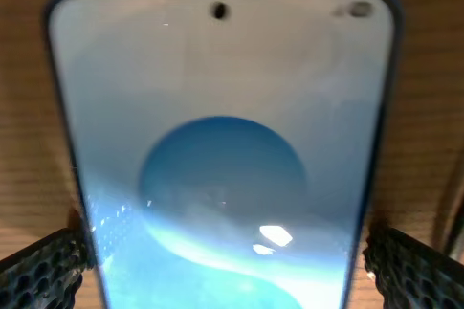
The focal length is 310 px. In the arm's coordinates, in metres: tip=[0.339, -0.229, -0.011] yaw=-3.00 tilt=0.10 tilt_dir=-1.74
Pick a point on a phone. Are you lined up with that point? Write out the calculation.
Phone: at (225, 77)
Spot straight below the gripper: (221, 247)
Offset right in the picture ≈ 0.000 m
Offset up in the picture ≈ 0.051 m
Picture right, in the arm's axes = (cos(yaw), sin(yaw)) = (cos(-3.00), sin(-3.00)) = (-0.990, -0.141)
Picture up, in the arm's axes = (-sin(yaw), cos(yaw)) = (0.141, -0.990)
Move = offset right × picture right + offset up × picture up = 0.000 × (-0.990, -0.141) + 0.051 × (0.141, -0.990) = (0.007, -0.050) m
Target = tip + move = (0.339, -0.229) + (0.007, -0.050) = (0.346, -0.279) m
Length of the move = √(0.007² + (-0.050)²) = 0.050 m
Lined up (within 0.02 m)? 0.050 ≥ 0.02, so no
